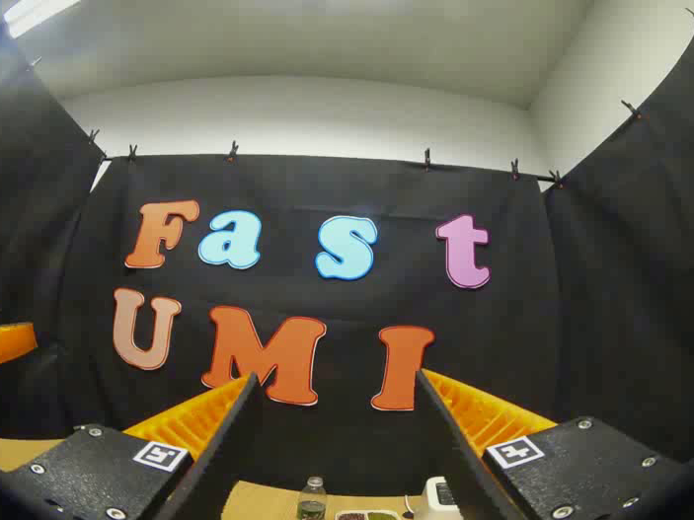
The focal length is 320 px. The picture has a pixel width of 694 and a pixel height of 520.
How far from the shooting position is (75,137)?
2.952 feet

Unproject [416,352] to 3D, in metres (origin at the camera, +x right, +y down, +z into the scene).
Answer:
(0.196, 0.300, 0.847)

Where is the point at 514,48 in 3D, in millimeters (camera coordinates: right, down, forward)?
(1185, -1598, 1468)

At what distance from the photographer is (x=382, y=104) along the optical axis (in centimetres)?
204.6

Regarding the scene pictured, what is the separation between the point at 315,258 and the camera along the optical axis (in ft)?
3.093

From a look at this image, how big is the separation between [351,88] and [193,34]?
1375 mm

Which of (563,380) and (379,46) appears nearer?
(563,380)

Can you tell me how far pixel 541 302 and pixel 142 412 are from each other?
1.310 meters

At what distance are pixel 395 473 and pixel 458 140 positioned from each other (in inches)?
84.25

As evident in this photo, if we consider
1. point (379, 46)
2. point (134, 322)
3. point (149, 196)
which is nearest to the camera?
point (134, 322)

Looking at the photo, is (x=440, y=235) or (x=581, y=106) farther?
(x=581, y=106)

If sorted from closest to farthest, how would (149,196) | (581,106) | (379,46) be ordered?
1. (149,196)
2. (581,106)
3. (379,46)

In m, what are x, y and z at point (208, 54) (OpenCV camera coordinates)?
(-1.108, -1.853, 1.851)

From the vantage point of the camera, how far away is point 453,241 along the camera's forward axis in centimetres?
93.8

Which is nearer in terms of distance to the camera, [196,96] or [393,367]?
[393,367]

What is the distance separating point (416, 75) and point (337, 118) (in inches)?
30.58

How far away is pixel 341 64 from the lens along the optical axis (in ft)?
6.508

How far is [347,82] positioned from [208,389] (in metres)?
2.431

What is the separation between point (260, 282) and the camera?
0.923m

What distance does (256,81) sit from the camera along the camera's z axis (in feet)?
6.839

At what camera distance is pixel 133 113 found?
1.940 meters

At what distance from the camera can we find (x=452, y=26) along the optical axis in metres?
1.426

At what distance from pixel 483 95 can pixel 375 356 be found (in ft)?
7.818
